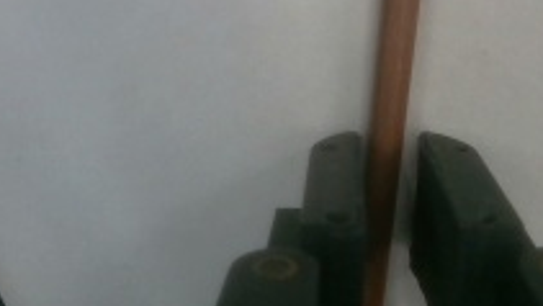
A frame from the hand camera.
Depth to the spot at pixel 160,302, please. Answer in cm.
11.8
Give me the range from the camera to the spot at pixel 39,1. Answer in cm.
11.2
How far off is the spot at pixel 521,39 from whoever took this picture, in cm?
10.1
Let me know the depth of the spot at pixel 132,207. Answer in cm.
11.5
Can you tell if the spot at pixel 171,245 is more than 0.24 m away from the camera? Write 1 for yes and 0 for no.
0
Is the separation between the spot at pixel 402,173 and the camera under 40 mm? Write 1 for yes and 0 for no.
0
